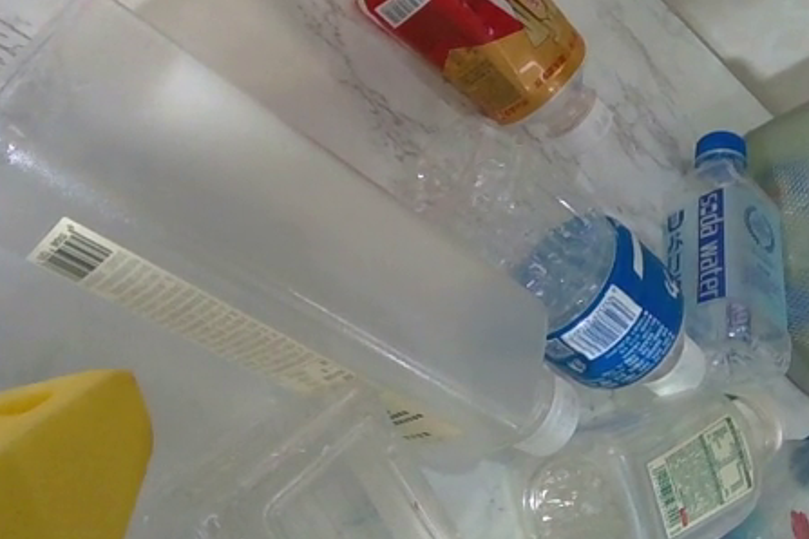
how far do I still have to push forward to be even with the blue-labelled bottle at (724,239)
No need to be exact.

approximately 26 centimeters

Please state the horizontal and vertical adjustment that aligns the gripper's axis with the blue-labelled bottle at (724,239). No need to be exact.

right: 12 centimeters; down: 14 centimeters

